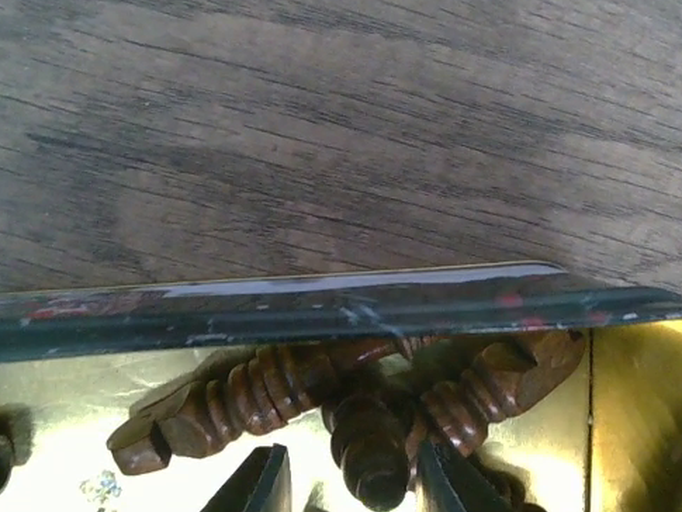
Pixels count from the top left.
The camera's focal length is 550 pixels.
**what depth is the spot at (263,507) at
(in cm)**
7.0 centimeters or so.

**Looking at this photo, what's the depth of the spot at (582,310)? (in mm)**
I'd estimate 80 millimeters.

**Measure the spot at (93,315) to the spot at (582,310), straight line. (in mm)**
Around 74 millimeters, point to point.

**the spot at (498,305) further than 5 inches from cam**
no

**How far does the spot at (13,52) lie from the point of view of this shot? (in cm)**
12.4 centimeters, roughly.

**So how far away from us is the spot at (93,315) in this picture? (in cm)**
That's 8.5 centimeters.

